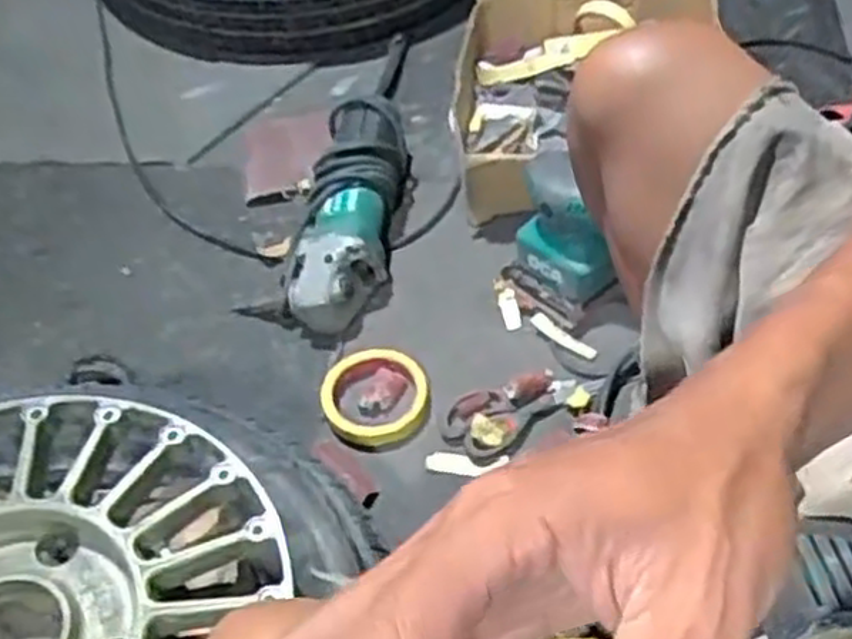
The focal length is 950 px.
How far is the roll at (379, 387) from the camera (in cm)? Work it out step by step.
Edges: (319, 400), (431, 400)
True size ≈ 10.2 cm
Apparent size = 431 - 319 = 112 px
Distance = focal length · true size / apparent size = 950 · 10.2 / 112 = 86.5 cm
